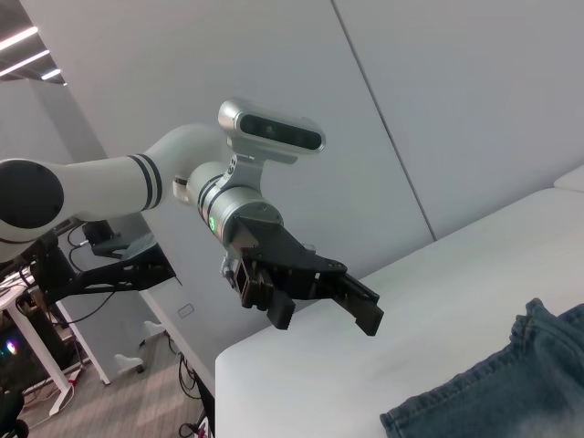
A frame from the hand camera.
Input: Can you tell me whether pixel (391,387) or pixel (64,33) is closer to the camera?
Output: pixel (391,387)
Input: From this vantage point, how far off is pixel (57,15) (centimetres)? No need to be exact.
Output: 77
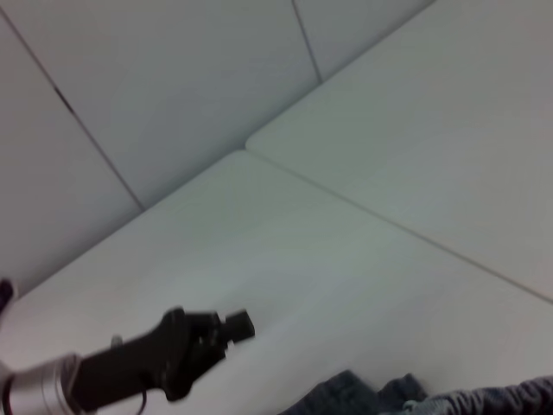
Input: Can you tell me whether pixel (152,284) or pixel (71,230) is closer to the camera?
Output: pixel (152,284)
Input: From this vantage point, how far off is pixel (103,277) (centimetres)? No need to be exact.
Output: 74
